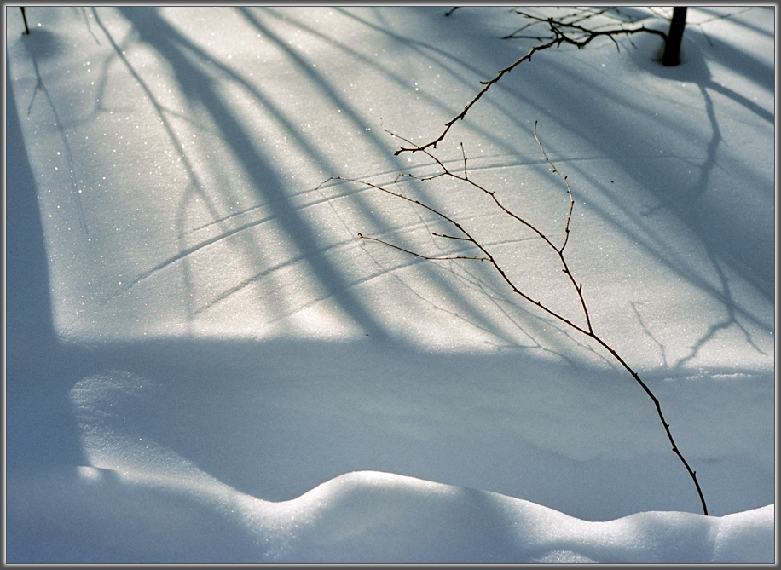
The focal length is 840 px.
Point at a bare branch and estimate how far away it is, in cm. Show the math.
Pixel: (502, 271)
Edge pixels: (390, 131), (707, 513)
Size in pixels = √((707 − 390)² + (513 − 131)²) = 496 px
Physical size ≈ 95.0 cm
Depth = focal length × physical size ÷ size in pixels = 840 × 95.0 ÷ 496 = 160.9 cm
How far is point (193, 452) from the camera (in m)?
1.46
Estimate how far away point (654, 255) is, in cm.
172.4
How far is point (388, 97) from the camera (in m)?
2.04
